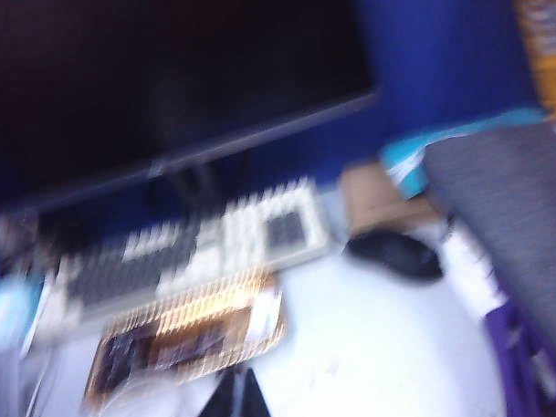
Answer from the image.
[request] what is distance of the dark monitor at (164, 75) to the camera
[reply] 19.6 inches.
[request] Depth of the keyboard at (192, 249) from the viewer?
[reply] 24.1 inches.
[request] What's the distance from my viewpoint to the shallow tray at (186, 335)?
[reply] 19.3 inches.
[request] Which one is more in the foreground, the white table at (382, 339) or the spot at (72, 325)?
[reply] The white table at (382, 339).
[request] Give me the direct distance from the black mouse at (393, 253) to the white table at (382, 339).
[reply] 4.0 inches.
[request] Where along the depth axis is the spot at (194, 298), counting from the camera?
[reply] 21.1 inches.
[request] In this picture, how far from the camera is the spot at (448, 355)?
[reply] 14.9 inches.
